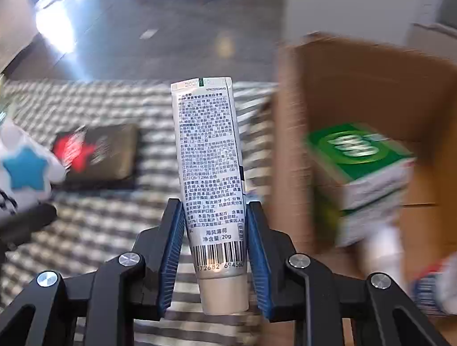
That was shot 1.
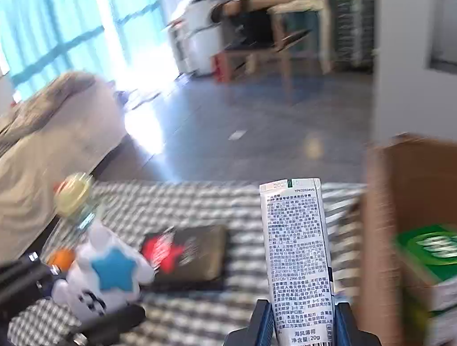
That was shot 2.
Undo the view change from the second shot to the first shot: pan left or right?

left

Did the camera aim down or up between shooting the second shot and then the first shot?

down

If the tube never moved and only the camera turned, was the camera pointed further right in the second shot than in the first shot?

no

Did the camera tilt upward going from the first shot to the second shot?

yes

